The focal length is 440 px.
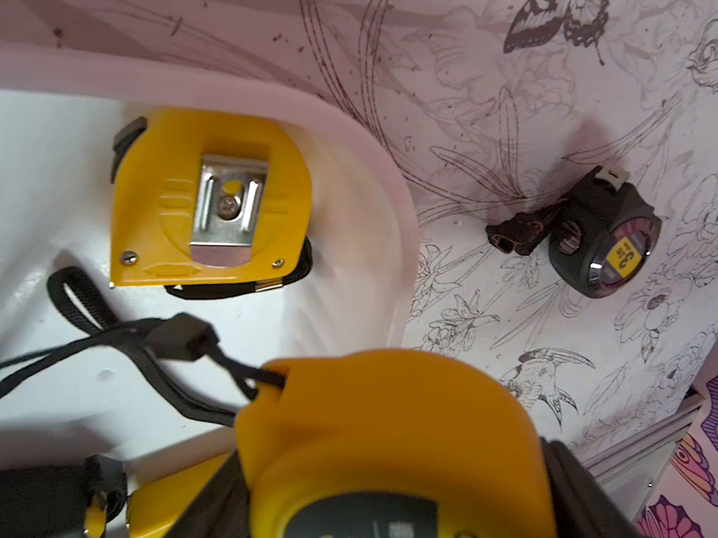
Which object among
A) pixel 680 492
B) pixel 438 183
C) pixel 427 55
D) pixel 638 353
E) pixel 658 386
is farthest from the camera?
pixel 680 492

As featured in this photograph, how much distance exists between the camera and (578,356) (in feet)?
1.120

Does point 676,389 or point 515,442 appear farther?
point 676,389

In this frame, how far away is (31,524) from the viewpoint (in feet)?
0.560

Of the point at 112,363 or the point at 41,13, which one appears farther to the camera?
the point at 112,363

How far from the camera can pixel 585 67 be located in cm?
19.4

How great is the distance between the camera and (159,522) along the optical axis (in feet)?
0.677

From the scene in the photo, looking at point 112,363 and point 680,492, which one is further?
point 680,492

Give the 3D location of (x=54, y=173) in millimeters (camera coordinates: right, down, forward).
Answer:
(-90, -28, 141)

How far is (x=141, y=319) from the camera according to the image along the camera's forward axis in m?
0.177

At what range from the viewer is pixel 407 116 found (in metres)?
0.174

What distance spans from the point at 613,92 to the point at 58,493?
286 mm

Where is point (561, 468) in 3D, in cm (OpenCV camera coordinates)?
(3.9, 3.5, 8.5)

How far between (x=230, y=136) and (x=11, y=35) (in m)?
0.058

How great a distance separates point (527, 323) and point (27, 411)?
25.3cm

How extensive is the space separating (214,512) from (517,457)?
0.049m

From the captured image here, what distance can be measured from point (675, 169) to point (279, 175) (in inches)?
10.46

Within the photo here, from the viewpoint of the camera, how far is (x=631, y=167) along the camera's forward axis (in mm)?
246

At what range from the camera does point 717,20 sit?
20.9 centimetres

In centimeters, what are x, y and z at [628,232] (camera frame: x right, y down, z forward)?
(13.9, -1.8, 21.3)

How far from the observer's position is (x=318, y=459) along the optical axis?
0.234 feet

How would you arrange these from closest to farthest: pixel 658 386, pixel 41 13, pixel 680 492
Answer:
pixel 41 13 < pixel 658 386 < pixel 680 492

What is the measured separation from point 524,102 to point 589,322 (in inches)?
7.71
